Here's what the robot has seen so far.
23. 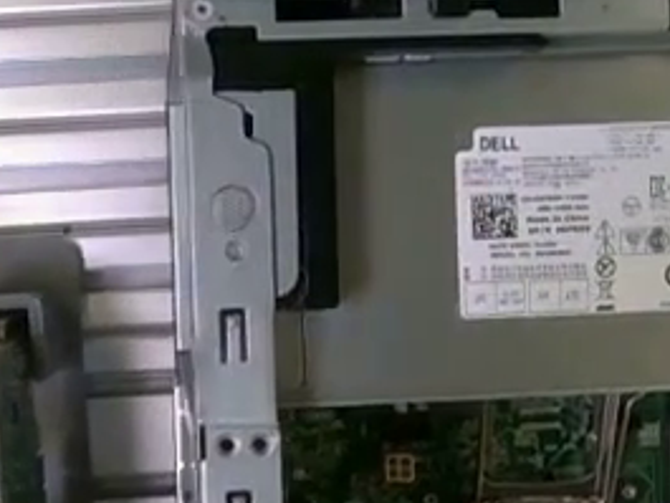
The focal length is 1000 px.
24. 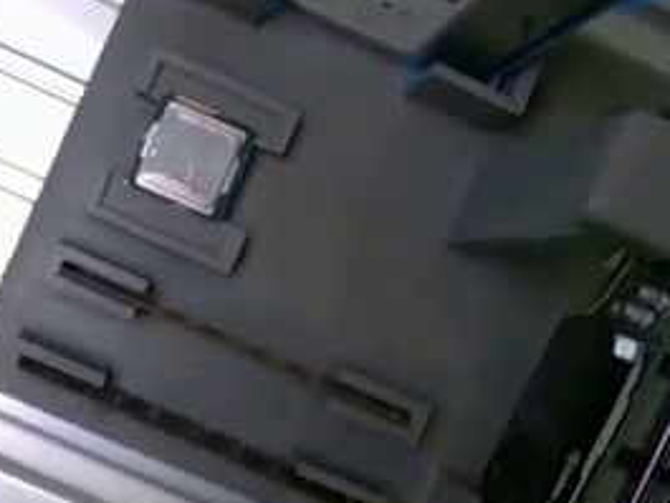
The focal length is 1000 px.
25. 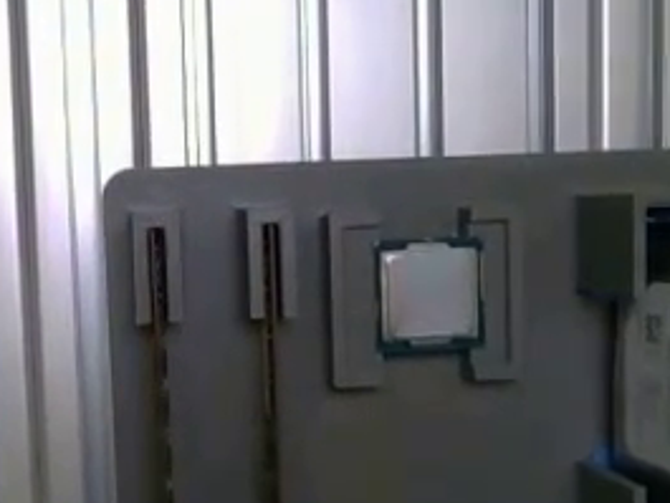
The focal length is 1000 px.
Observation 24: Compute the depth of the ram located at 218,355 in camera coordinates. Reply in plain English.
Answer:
Estimated at 365 mm.
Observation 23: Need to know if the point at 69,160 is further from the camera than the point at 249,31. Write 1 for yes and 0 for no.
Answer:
1
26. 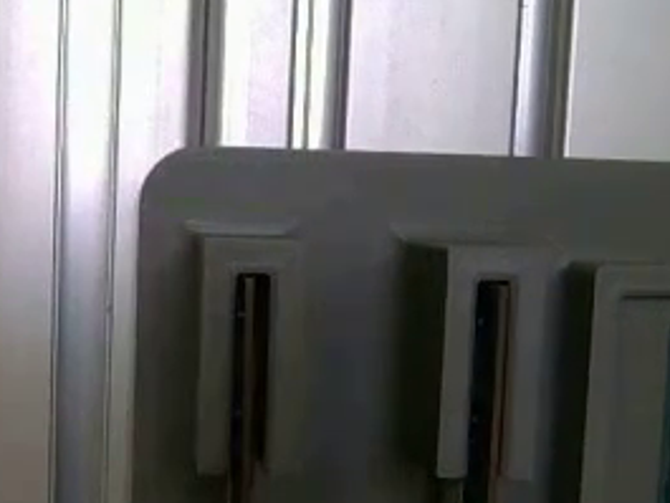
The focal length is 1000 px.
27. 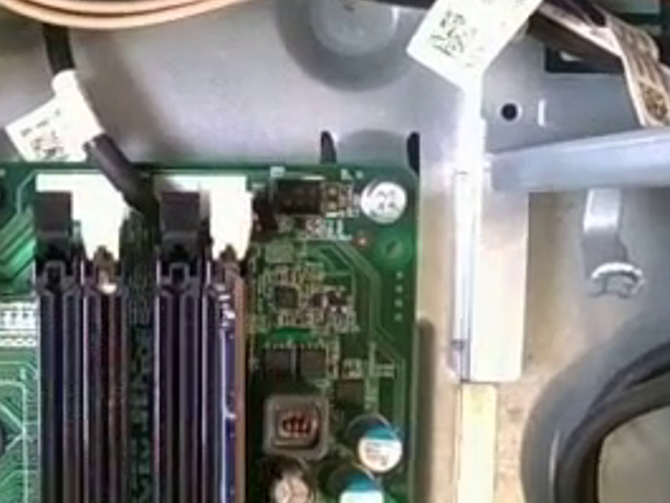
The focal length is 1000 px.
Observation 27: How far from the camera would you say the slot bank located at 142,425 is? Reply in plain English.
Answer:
It's 161 mm away.
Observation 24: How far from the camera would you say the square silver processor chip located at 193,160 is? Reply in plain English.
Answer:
The depth is 354 mm.
